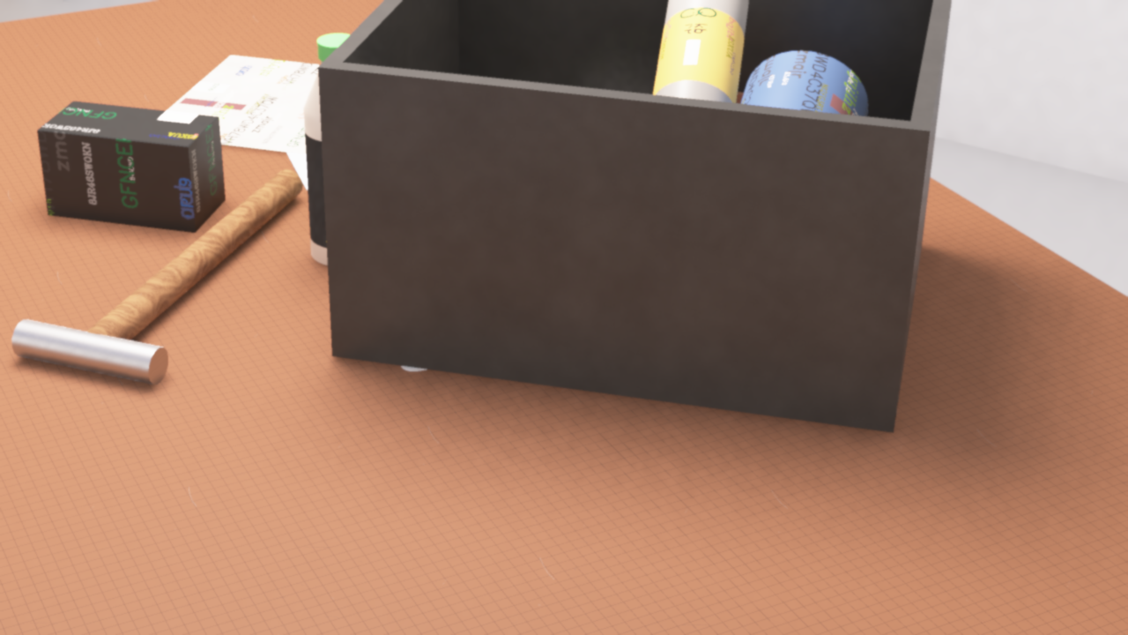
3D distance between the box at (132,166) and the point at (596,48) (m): 0.4
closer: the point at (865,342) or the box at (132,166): point at (865,342)
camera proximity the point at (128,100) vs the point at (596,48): point at (596,48)
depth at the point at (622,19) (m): 1.5
